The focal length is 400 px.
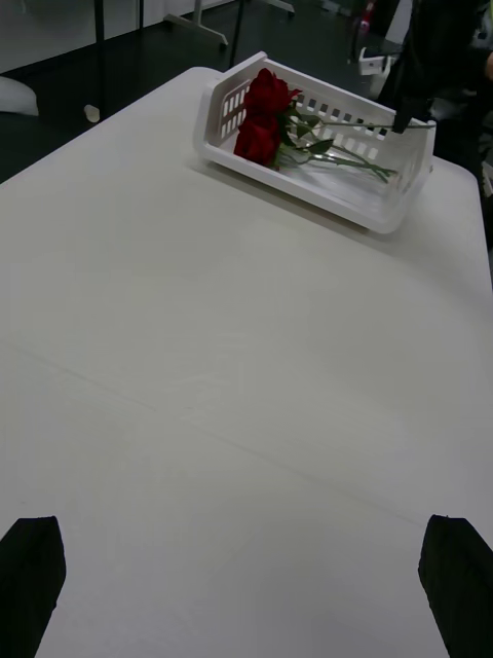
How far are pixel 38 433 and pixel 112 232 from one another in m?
0.286

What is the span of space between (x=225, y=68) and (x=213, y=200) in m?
2.909

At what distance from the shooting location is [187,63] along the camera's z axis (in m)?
2.872

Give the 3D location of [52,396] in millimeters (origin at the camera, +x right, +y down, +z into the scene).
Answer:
(-180, 63, 377)

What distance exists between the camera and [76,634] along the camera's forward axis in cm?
27.5

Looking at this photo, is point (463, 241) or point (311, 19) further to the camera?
point (311, 19)

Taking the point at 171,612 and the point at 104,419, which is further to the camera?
the point at 104,419

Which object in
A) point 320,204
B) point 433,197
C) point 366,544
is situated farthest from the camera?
point 433,197

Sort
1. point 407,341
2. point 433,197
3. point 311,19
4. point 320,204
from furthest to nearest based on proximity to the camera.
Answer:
1. point 311,19
2. point 433,197
3. point 320,204
4. point 407,341

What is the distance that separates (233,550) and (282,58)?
12.948ft

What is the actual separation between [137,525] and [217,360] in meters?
0.182

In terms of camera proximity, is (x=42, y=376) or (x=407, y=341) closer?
(x=42, y=376)

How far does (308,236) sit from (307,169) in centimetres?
19.6

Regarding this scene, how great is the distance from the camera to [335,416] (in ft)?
1.421

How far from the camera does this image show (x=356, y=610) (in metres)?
0.322

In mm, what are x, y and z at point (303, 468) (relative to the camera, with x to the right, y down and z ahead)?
(57, 134, 388)

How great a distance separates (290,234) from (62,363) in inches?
15.00

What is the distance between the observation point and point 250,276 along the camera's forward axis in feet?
1.777

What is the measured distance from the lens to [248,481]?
0.368m

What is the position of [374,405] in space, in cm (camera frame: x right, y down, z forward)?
(14.7, 8.6, 45.4)

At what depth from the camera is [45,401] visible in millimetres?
372

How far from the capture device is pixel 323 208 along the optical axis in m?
0.657

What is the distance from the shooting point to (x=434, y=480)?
16.18 inches
